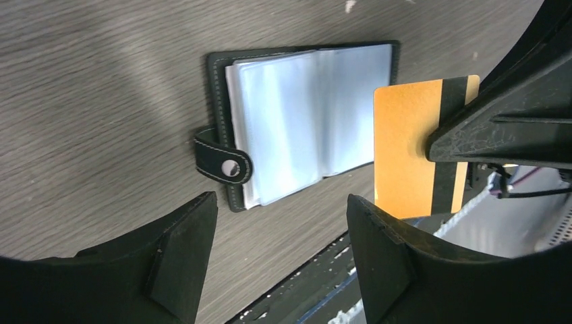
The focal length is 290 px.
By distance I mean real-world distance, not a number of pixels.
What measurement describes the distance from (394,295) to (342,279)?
244mm

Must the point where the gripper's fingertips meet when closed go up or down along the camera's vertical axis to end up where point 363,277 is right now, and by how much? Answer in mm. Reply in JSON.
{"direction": "down", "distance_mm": 28}

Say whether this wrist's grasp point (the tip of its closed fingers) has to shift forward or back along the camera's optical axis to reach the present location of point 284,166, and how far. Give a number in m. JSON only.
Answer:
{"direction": "forward", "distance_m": 0.056}

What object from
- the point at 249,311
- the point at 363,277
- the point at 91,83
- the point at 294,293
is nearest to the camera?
the point at 363,277

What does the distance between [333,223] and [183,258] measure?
7.62 inches

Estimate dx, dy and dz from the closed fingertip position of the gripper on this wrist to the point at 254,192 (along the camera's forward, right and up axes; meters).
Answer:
(0.047, -0.018, -0.001)

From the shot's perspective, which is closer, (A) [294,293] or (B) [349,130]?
(B) [349,130]

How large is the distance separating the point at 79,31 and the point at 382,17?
0.656 feet

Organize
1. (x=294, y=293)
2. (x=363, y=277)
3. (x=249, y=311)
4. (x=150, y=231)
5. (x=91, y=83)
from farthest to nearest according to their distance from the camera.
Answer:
(x=294, y=293), (x=249, y=311), (x=91, y=83), (x=363, y=277), (x=150, y=231)

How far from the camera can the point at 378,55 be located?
22.1 cm

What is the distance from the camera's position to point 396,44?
23.0 cm

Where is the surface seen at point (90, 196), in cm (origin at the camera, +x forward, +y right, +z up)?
(15.9, -10.8, -1.9)

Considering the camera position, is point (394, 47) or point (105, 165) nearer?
point (105, 165)

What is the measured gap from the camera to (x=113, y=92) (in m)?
0.149

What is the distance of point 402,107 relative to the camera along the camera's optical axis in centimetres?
15.5

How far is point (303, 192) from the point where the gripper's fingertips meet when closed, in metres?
0.095

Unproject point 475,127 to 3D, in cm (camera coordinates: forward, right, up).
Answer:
(15.0, 9.9, 1.8)

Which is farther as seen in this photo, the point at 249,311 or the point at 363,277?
the point at 249,311

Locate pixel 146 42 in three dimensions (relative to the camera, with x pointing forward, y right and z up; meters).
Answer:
(0.149, -0.072, 0.062)

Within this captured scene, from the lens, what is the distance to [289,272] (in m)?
0.266

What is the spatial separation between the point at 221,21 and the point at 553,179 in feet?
2.227

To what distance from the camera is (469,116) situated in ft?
0.482

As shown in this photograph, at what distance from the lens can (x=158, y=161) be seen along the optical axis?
172 millimetres

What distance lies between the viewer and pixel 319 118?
0.211 m

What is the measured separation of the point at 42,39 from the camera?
0.129 metres

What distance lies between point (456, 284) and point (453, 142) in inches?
4.69

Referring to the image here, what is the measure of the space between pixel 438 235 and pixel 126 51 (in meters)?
0.411
